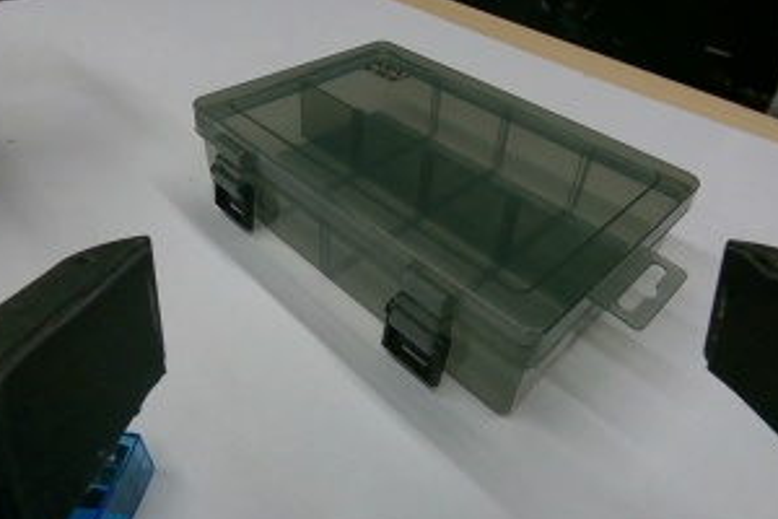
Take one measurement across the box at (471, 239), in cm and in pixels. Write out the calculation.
Actual span ~ 21.6 cm
Endpoints: (194, 117), (650, 318)
Span in the image = sqrt((650 - 194)**2 + (318 - 117)**2) = 498 px
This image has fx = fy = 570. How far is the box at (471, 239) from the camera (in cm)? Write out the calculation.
Distance = focal length * actual span / span in the image = 570 * 21.6 / 498 = 24.7 cm
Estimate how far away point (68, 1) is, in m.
0.50
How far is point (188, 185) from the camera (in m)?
0.30
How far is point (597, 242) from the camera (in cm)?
20.8
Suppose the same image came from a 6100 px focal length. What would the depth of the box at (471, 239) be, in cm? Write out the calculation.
Distance = focal length * actual span / span in the image = 6100 * 21.6 / 498 = 264.6 cm
